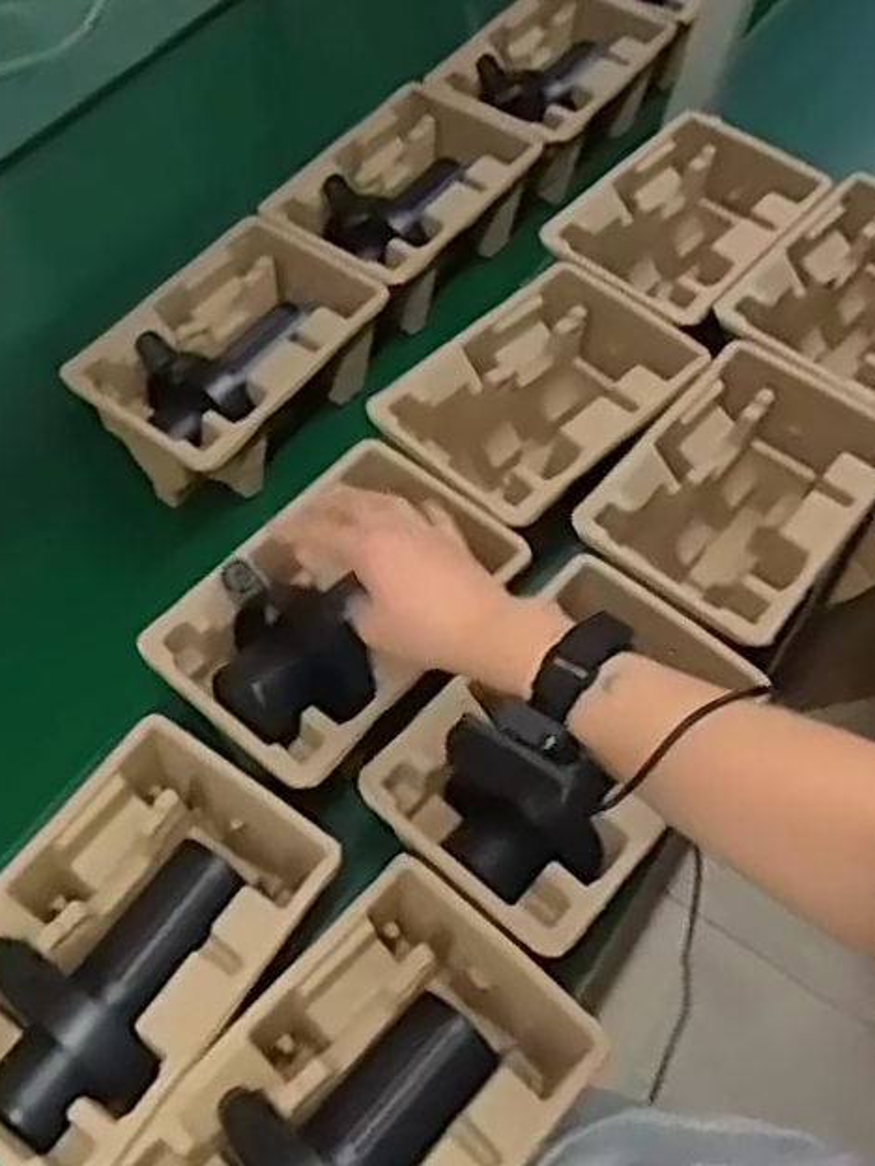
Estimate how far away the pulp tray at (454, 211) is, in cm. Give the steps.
Edge pixels: (496, 111), (347, 264)
True size ≈ 18.7 cm
Size in pixels = √((496 - 347)² + (264 - 111)²) = 214 px
Focal length ≈ 1080 px
Distance from the camera = focal length · true size / size in pixels = 1080 · 18.7 / 214 = 94.4 cm
